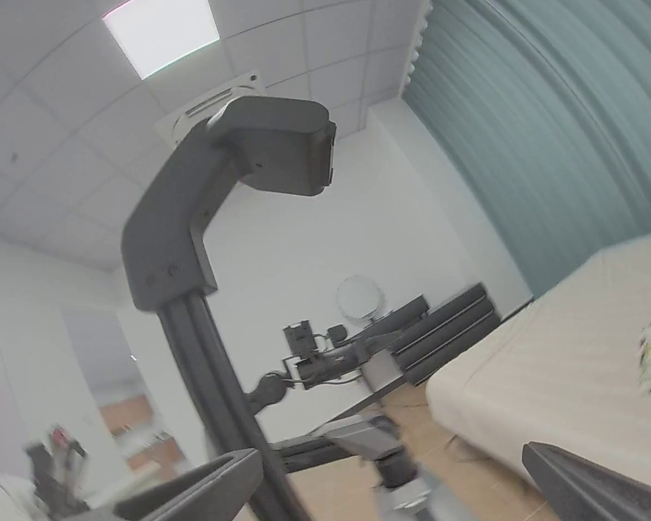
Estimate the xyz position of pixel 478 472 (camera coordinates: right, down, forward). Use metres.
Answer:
(0.616, 0.879, 0.868)

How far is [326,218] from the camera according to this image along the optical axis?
10.808 ft

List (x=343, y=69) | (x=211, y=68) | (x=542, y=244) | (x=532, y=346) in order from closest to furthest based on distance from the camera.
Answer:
(x=532, y=346), (x=211, y=68), (x=542, y=244), (x=343, y=69)

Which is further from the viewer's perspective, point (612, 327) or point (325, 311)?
point (325, 311)

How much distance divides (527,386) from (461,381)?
13.43 inches

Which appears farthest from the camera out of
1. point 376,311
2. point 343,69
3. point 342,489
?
point 376,311

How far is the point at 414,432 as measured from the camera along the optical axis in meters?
1.592

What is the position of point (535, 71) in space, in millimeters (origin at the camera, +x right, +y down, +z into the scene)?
(1362, -1407, 1503)

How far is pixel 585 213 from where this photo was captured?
63.31 inches

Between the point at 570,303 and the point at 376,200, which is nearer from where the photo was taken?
the point at 570,303

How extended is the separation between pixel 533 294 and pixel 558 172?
143.1 cm

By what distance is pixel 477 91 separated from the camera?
2.116 m

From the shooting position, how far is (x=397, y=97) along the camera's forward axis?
3199 mm

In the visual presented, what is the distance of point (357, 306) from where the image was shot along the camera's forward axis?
9.964 ft

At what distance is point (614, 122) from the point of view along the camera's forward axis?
1.122 meters

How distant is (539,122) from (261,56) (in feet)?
6.980

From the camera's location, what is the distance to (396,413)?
6.896ft

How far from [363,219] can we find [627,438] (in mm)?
3109

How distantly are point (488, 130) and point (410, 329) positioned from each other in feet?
6.607

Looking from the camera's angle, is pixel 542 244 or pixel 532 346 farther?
pixel 542 244

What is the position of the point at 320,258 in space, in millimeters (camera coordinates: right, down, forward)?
(-53, -26, 3197)

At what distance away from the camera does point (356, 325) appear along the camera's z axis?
2.933m

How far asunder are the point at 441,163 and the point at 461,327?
70.71 inches
